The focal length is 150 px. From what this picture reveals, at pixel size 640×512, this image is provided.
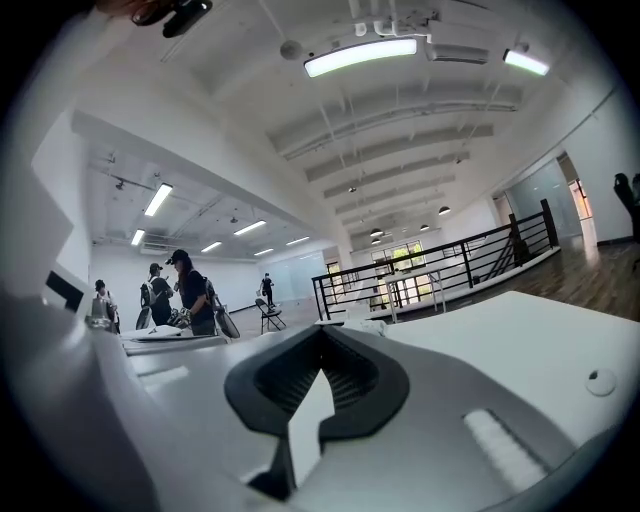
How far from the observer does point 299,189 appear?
10.106 ft

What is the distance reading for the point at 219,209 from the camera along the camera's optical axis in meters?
3.740

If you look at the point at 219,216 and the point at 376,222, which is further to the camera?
the point at 376,222

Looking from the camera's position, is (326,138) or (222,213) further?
(222,213)

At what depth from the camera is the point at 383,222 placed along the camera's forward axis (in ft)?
18.452

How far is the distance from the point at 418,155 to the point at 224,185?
15.607ft

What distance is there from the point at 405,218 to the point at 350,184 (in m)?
2.681

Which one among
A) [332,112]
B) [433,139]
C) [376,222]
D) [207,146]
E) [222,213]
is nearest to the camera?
[207,146]

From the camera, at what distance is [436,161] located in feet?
11.899

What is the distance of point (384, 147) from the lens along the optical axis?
2970mm

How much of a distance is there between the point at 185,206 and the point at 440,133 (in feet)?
21.246

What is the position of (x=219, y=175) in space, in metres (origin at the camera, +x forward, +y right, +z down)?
(1.201, -1.010, -0.740)

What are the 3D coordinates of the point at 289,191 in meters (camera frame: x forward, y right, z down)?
(2.621, -0.625, -1.106)

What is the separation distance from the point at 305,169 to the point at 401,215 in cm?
406.4

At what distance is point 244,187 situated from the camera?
1523 millimetres

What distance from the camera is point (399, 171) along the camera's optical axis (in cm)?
401.7

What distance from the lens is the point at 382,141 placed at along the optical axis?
284.1cm
